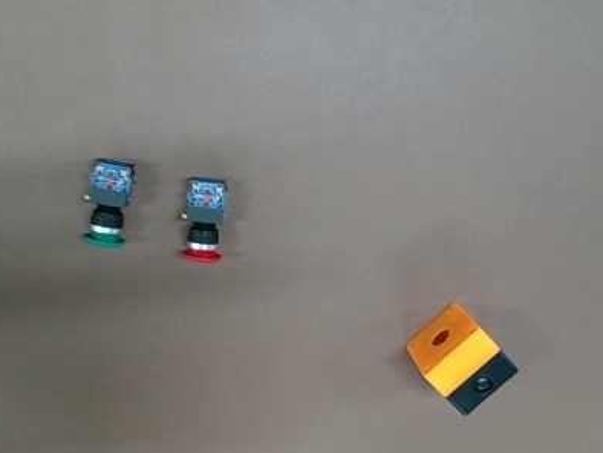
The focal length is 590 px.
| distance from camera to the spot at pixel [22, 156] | 56 cm |
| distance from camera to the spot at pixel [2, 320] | 59 cm |
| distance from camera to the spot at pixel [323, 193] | 59 cm |
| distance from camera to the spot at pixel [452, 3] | 56 cm |
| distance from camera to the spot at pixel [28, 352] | 60 cm |
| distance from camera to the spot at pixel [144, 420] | 63 cm |
